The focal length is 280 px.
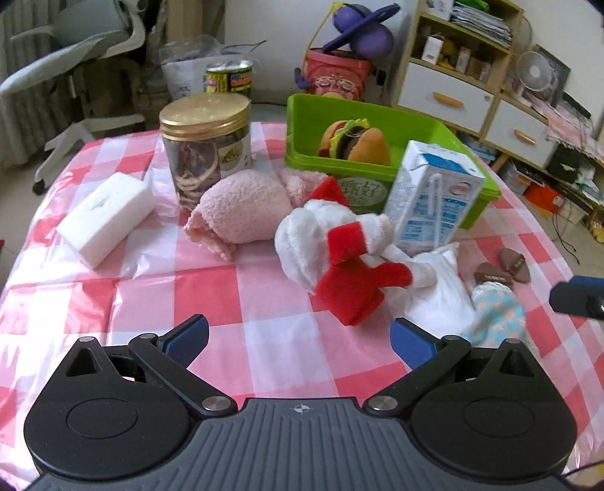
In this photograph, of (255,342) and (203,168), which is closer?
(255,342)

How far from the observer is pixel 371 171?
0.791 ft

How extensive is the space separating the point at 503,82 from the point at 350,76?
602mm

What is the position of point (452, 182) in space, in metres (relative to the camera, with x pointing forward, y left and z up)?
(0.194, -0.118, 0.057)

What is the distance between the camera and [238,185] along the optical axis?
0.207 metres

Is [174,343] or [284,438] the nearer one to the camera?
[284,438]

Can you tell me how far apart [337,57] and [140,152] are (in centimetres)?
81.4

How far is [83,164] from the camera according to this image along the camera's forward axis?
1.060ft

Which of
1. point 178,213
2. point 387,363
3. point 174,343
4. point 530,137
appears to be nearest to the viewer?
point 174,343

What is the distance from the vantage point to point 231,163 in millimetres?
230

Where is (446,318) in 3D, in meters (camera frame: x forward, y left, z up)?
(0.175, -0.101, -0.044)

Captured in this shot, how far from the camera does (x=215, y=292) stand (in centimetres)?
21.8

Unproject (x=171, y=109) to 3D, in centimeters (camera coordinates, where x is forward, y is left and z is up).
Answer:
(20.6, 11.5, 12.9)

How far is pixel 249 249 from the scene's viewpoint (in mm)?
251

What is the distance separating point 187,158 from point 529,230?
46.9 centimetres

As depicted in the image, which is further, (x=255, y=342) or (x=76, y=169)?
(x=76, y=169)

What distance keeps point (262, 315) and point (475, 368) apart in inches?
6.27

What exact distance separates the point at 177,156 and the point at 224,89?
10.0 centimetres

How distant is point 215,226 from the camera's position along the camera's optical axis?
0.208 meters

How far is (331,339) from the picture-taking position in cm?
20.2

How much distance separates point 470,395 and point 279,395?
0.140 meters

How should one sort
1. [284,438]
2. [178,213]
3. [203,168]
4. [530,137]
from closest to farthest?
[284,438] → [203,168] → [178,213] → [530,137]

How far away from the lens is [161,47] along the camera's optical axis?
79.5 centimetres
